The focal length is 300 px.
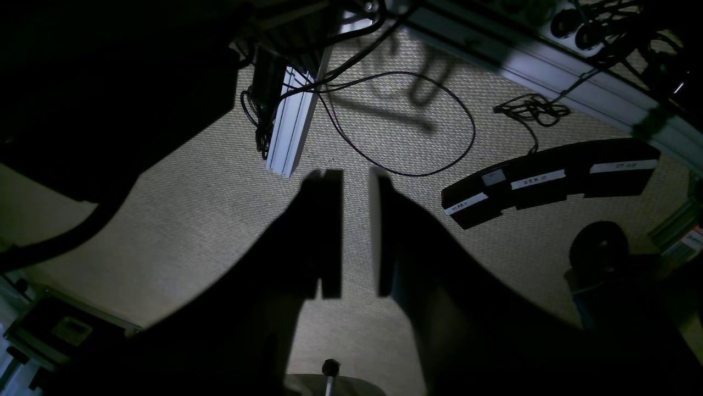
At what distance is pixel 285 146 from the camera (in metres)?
0.493

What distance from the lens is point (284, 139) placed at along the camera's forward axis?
1.591ft

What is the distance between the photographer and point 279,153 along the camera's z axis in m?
0.503
